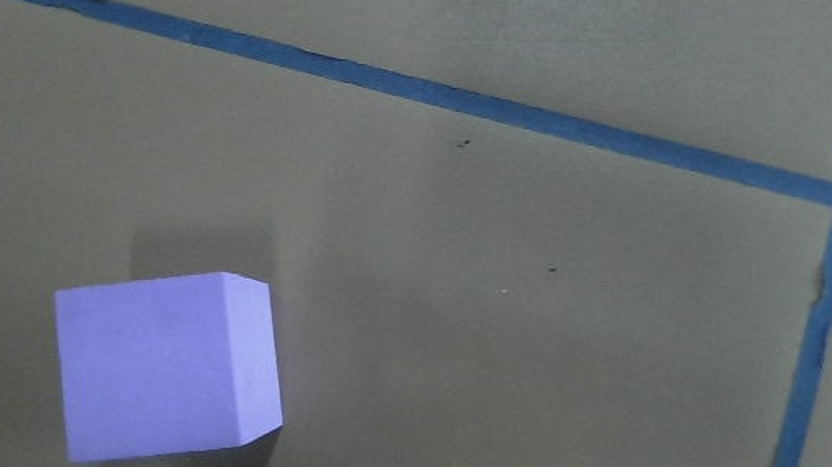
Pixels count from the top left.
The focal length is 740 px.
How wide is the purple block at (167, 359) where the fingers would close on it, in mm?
77
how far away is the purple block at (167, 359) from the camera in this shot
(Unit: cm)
25.0
